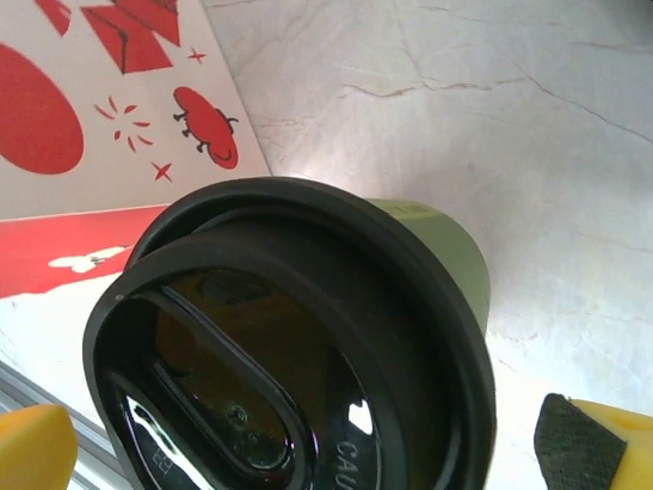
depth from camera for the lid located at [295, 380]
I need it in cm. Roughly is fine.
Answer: Around 8 centimeters.
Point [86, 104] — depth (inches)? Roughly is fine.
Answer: Around 6 inches.
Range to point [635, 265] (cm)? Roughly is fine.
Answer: Around 16 centimeters.
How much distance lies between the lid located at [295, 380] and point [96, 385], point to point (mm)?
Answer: Around 49 millimeters.
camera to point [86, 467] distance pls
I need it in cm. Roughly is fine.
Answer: Around 31 centimeters.
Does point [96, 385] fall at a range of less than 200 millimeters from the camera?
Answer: Yes.
